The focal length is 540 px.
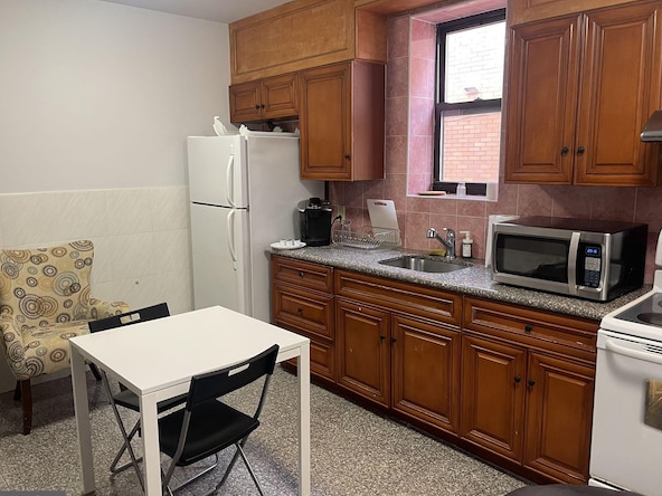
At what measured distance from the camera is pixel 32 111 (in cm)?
364

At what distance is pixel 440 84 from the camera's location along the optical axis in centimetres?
370

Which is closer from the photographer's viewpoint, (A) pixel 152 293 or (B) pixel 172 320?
(B) pixel 172 320

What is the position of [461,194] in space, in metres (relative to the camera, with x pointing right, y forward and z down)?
(0.85, 3.53, -0.35)

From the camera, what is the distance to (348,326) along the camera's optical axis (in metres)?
3.37

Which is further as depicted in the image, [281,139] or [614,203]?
[281,139]

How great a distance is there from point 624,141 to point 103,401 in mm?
3334

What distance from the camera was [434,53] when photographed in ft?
12.1

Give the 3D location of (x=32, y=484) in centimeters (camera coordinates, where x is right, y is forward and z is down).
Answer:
(-144, 262, 114)

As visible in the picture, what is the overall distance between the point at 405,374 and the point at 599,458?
1.11 meters

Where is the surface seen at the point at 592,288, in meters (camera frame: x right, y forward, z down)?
(1.12, 2.31, 0.18)

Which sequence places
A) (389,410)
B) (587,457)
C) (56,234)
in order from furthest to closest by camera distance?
(56,234), (389,410), (587,457)

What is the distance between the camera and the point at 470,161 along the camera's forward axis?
3.56 m

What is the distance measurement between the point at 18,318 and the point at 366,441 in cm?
231

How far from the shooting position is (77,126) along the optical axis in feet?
12.5

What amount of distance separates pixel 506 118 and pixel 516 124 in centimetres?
21

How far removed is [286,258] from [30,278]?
166 centimetres

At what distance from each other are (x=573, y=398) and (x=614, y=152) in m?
1.09

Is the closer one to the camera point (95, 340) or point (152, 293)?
point (95, 340)

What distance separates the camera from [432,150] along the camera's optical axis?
3.75 metres

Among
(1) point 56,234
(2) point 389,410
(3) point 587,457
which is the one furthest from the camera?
(1) point 56,234

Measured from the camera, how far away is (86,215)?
154 inches

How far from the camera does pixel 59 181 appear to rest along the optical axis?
12.4ft
